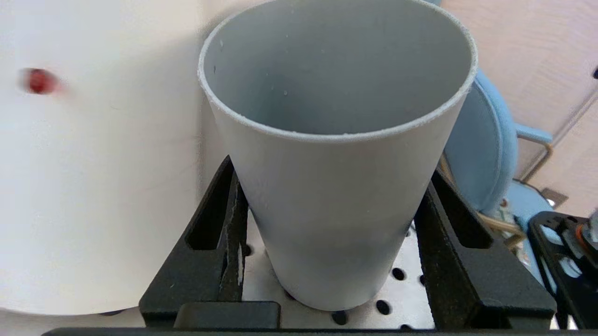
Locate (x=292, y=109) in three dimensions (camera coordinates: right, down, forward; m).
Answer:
(-0.003, -0.026, 0.129)

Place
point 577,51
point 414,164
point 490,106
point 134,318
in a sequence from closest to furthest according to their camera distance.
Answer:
point 414,164 < point 134,318 < point 490,106 < point 577,51

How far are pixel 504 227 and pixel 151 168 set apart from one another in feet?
2.247

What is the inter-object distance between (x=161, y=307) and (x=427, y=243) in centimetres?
7.8

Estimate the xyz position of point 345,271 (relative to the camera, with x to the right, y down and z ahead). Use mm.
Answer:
(16, 35, 106)

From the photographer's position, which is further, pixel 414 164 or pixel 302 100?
pixel 302 100

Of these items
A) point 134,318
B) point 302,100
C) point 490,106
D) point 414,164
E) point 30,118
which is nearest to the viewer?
point 414,164

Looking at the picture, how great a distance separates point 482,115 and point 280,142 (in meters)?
0.655

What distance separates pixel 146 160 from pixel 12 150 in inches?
1.54

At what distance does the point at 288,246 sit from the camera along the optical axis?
9.9 centimetres

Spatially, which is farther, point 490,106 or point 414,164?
point 490,106

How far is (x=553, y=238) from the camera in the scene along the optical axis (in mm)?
390

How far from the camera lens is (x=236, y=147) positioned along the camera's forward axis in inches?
2.88

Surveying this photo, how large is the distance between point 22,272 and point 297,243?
138 millimetres

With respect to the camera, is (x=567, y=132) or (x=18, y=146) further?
(x=567, y=132)

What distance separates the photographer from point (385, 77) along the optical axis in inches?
4.28

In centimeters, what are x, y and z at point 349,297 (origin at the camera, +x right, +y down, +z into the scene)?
(2.1, 5.4, 13.0)

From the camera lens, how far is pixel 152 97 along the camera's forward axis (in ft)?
0.328

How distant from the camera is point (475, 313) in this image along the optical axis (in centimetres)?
6.9

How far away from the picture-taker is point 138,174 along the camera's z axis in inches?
4.55

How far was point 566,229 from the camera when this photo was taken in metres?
0.390

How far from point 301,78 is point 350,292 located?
3.50 inches

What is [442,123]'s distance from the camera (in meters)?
0.063
